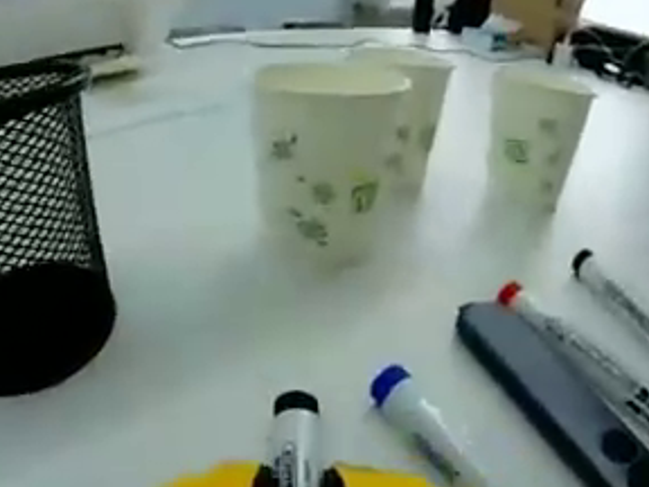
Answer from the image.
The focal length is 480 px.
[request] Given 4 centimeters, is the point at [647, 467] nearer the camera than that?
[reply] no
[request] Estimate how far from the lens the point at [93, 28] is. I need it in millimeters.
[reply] approx. 600 millimeters
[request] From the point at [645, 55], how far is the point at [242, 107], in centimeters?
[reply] approx. 125 centimeters
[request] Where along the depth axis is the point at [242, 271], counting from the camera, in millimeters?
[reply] approx. 211 millimeters
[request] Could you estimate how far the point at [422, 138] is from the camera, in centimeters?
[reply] approx. 28 centimeters
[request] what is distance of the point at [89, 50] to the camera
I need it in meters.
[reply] approx. 0.63 meters
